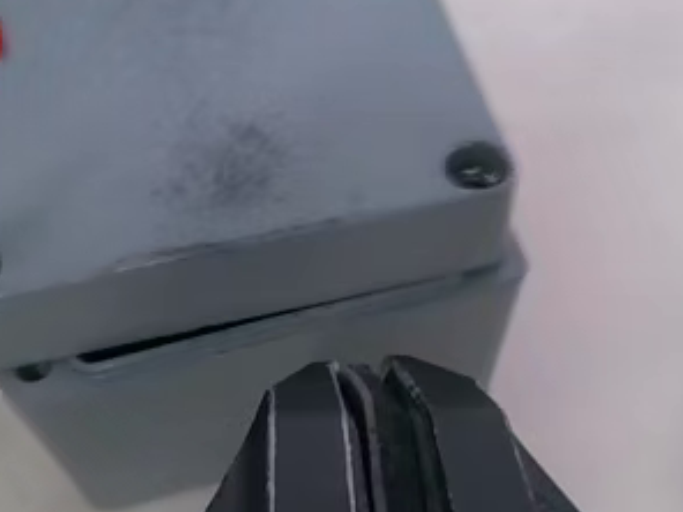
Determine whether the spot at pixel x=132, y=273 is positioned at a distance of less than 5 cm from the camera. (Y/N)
N.
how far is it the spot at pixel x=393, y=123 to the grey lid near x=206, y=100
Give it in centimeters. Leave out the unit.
2.4
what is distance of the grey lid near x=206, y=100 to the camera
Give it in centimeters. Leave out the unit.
11.5
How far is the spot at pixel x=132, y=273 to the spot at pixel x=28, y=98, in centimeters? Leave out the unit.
3.3
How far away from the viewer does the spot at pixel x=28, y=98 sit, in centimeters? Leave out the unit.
11.6
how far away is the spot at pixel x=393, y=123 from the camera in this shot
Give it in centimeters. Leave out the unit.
11.1
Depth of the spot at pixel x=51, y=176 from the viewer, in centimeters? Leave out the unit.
10.8
